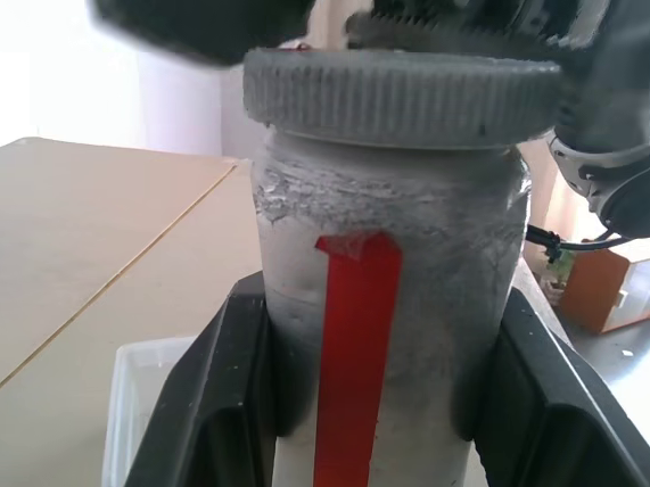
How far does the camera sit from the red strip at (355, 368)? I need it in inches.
2.5 inches.
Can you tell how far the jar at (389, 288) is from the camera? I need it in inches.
2.3 inches.
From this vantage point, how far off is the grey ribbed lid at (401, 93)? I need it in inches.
2.1 inches.
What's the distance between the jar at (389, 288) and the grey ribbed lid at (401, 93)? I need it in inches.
1.0 inches.
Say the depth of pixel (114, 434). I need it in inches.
7.5 inches.
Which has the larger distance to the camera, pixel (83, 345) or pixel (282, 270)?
Pixel (83, 345).
